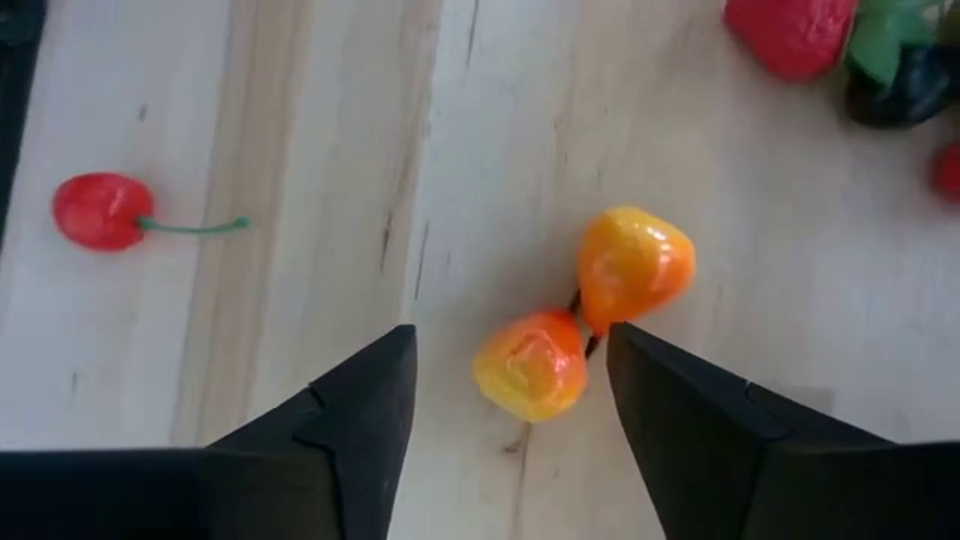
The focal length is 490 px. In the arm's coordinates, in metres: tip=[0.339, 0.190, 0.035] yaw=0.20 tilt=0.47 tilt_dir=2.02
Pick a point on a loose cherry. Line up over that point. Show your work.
Loose cherry: pixel (102, 210)
Going straight down, the gripper lands at: (527, 347)
Gap right in the image ≈ -0.127 m
Gap up in the image ≈ 0.039 m
Image right, in the arm's axes = (cos(yaw), sin(yaw)) = (cos(0.20), sin(0.20)) = (0.980, 0.199)
Image up, in the arm's axes = (-sin(yaw), cos(yaw)) = (-0.199, 0.980)
Move = gap right · image right + gap up · image up = -0.127 · (0.980, 0.199) + 0.039 · (-0.199, 0.980) = (-0.132, 0.013) m
Goal = tip + move = (0.339, 0.190) + (-0.132, 0.013) = (0.207, 0.203) m
Length of the move = √((-0.132)² + 0.013²) = 0.133 m
Lined up before moving (within 0.02 m)? 0.133 ≥ 0.02, so no
